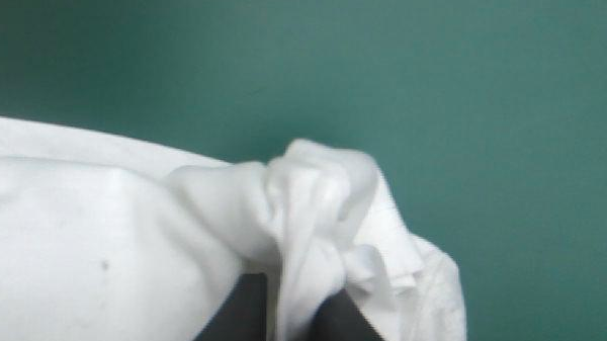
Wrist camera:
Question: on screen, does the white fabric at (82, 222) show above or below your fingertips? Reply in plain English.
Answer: In the picture, the white fabric at (82, 222) is above the fingertips.

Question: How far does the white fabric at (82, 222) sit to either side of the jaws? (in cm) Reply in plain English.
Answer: About 5.7 centimeters to the left, I think.

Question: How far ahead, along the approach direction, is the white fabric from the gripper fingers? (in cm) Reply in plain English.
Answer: 2.4 centimeters along the approach axis.

